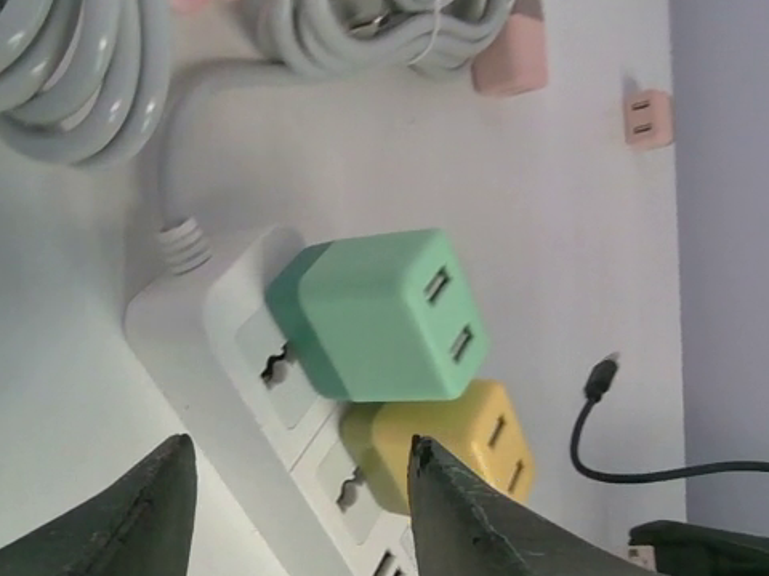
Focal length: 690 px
Query: Should a centred tool travel towards or away from the left side of the frame to grab the white power strip?
Result: towards
Query: Is the strip of image to the left of the white power strip narrower than the strip to its right?
Result: yes
Query: Suppose the image is rotated 180 degrees. Which of the yellow adapter near [471, 423] or the green adapter near [372, 309] would end up nearer the top edge?
Result: the yellow adapter
